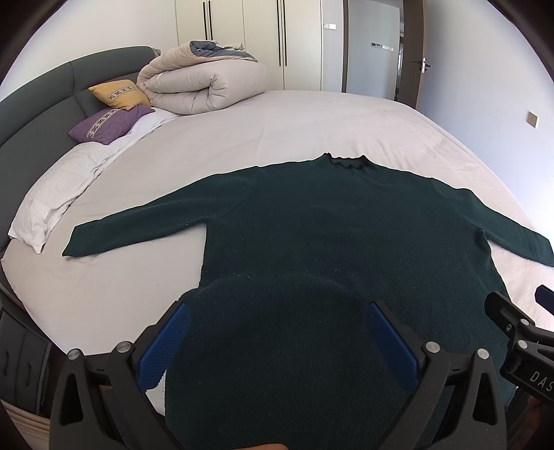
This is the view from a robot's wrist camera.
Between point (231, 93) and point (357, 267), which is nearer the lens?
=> Point (357, 267).
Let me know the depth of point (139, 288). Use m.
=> 0.292 m.
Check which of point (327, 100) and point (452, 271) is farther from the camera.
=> Point (327, 100).
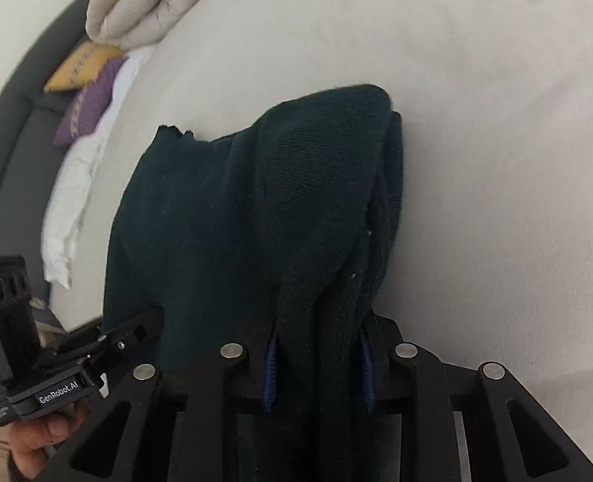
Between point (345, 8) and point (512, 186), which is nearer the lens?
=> Point (512, 186).
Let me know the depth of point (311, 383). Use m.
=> 0.089 m.
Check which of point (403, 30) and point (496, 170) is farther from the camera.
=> Point (403, 30).
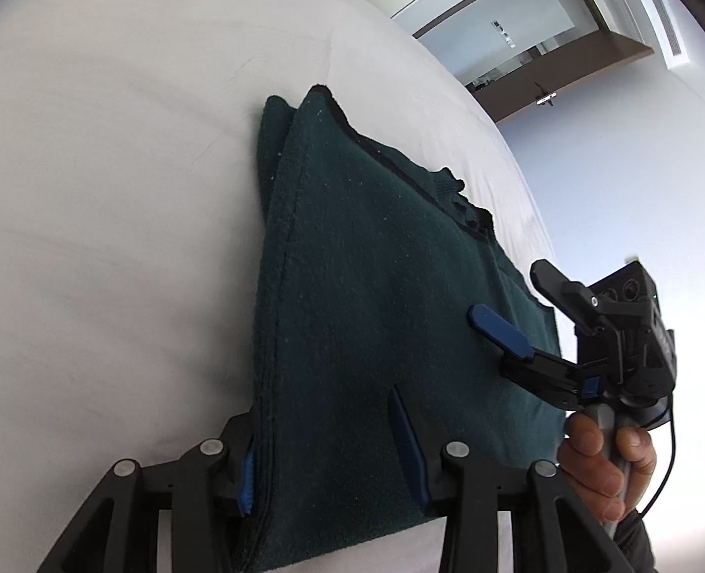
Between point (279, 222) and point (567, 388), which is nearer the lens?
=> Point (279, 222).
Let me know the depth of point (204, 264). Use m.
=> 0.123 m.
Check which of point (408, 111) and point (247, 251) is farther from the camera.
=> Point (408, 111).
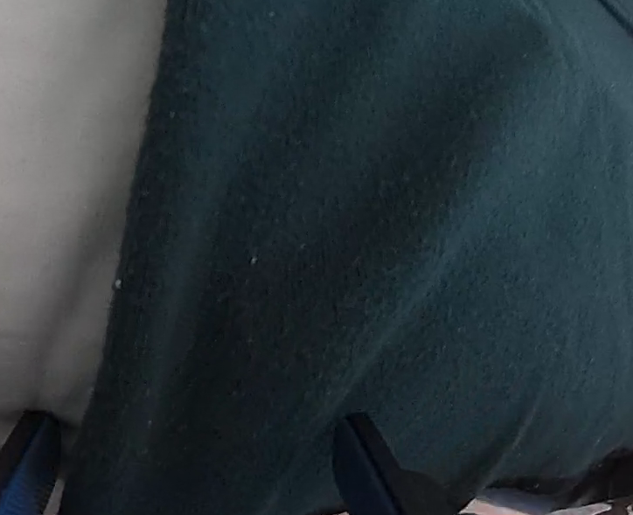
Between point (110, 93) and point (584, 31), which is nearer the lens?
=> Point (110, 93).
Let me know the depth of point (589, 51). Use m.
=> 0.296 m.
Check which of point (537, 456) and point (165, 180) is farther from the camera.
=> Point (537, 456).
